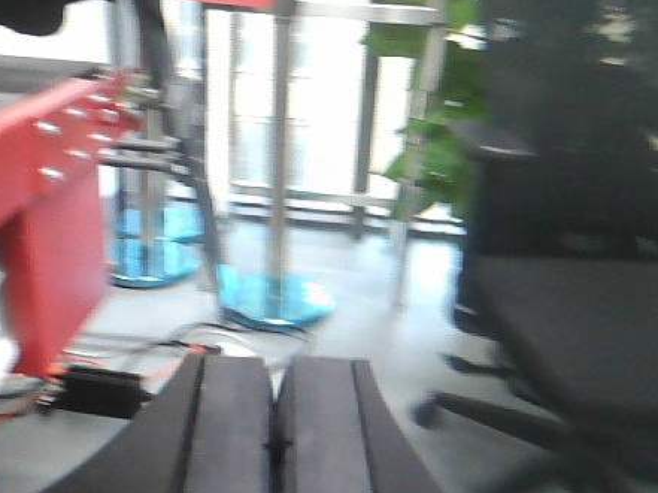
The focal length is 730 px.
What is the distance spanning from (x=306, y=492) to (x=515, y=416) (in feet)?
4.957

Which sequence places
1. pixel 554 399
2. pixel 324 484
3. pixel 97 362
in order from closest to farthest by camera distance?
1. pixel 324 484
2. pixel 554 399
3. pixel 97 362

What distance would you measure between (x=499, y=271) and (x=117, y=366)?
85.5 cm

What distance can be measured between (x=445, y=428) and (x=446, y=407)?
0.161ft

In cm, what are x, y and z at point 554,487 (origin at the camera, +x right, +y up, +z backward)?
(42.4, -45.7, -144.9)

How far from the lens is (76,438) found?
1406 mm

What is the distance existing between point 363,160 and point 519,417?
124.1 centimetres

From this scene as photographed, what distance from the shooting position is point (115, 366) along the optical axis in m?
1.613

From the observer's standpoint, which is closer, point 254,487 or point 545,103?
point 254,487

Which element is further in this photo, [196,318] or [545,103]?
[196,318]

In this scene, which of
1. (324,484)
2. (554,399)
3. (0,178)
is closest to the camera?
(324,484)

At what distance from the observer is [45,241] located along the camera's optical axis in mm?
898

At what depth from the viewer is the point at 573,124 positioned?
4.415ft

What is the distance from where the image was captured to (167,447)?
0.088 m

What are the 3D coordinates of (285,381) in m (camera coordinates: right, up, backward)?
(-0.007, -0.022, -0.120)

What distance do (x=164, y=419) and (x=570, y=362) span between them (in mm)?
1038

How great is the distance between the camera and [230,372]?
11.1 centimetres

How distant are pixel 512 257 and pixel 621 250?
218 millimetres

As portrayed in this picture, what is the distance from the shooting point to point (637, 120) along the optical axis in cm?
135.5

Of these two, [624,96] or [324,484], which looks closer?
[324,484]

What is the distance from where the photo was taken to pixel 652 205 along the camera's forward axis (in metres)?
1.401

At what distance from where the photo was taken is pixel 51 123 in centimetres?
77.8

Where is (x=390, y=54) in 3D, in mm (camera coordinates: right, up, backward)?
(159, 506, -1970)
